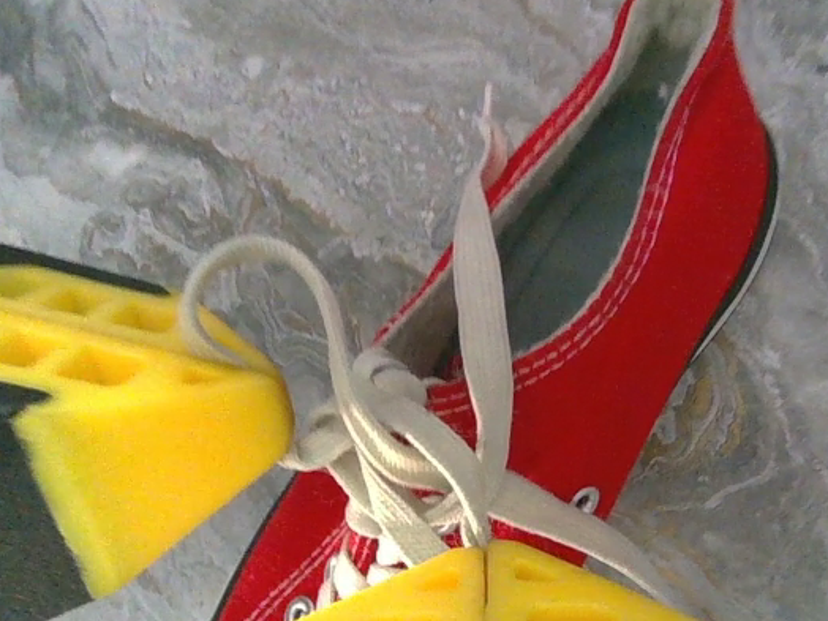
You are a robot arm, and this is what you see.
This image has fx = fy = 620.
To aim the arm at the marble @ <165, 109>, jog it 0.137m left and 0.050m up.
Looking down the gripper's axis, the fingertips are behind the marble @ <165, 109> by 0.217m.
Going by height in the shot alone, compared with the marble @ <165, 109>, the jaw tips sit lower.
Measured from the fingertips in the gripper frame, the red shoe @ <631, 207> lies 0.028m right, 0.045m up and 0.046m forward.
